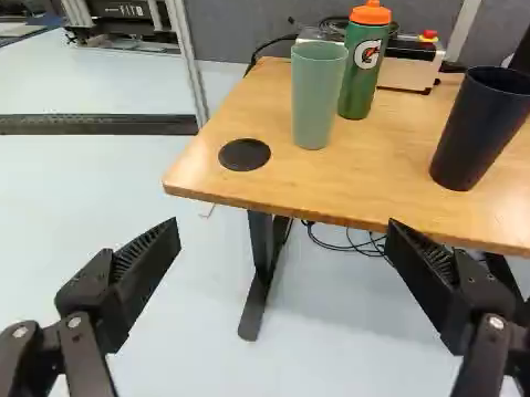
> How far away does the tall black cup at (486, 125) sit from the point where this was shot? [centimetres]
32.5 centimetres
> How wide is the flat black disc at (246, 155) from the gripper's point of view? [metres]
0.093 metres
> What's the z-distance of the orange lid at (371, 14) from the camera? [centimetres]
43.6 centimetres
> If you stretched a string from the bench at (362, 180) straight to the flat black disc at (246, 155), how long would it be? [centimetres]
20.3 centimetres
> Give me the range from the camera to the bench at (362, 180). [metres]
0.422 metres
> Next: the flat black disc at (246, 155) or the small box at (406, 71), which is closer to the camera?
the flat black disc
